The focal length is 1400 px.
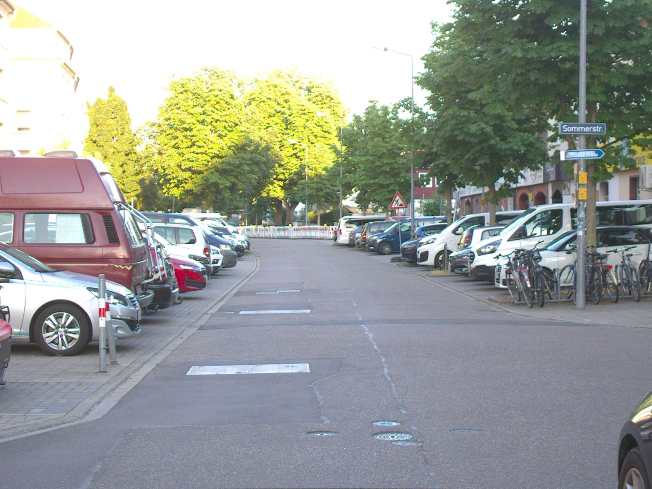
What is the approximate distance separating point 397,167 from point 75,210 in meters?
61.0

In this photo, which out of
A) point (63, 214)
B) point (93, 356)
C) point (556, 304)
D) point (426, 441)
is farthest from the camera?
point (556, 304)

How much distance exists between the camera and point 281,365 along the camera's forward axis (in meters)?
15.2

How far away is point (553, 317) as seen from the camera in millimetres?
23583

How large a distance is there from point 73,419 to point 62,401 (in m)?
1.17

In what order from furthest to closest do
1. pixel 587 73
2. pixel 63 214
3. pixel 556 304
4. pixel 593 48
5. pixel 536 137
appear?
pixel 536 137, pixel 587 73, pixel 556 304, pixel 593 48, pixel 63 214

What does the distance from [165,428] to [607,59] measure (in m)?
18.3

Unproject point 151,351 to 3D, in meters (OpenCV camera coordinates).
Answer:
(-2.12, 1.30, 17.04)

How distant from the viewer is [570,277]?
26.6m

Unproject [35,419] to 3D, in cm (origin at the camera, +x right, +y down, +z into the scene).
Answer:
(-232, 139, 1113)

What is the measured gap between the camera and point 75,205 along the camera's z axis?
19061 millimetres

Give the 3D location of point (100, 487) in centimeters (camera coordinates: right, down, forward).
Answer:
(-132, 141, 816)

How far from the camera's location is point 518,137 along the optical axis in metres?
42.6

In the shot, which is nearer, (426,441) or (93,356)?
(426,441)

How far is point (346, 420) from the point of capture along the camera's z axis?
10898 millimetres

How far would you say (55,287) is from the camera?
647 inches

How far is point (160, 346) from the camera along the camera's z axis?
17.7 m

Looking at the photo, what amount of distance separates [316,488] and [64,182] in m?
11.8

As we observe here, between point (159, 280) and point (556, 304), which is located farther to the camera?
point (556, 304)

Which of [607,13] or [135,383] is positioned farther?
[607,13]

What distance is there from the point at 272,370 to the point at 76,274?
3.28 metres

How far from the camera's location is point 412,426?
10536 millimetres

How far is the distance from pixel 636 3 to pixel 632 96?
3983mm
